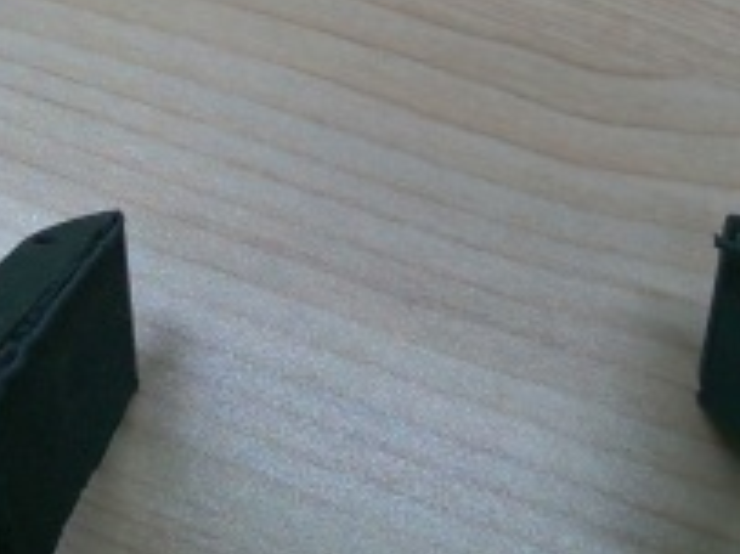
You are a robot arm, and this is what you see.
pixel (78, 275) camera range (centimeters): 7.2
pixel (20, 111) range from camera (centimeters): 12.2
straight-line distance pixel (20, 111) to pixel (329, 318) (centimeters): 6.0
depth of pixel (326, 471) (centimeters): 10.3
